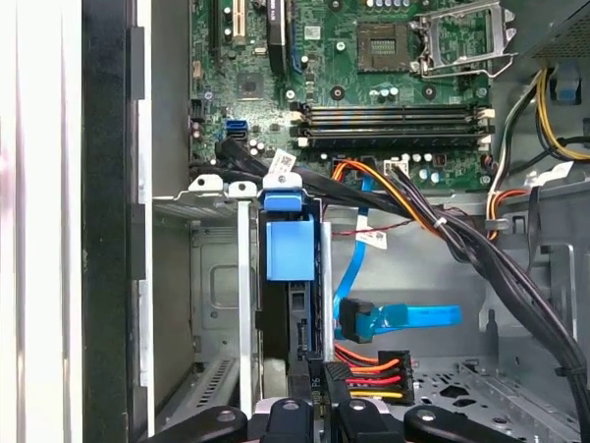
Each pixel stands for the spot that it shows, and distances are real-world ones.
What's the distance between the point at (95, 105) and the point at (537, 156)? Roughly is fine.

It comes to 0.33 meters.

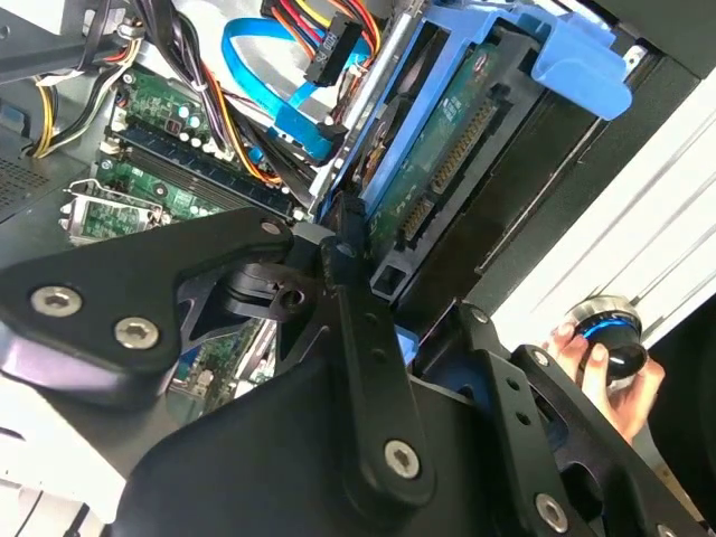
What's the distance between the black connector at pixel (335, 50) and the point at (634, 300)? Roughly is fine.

It comes to 0.40 meters.

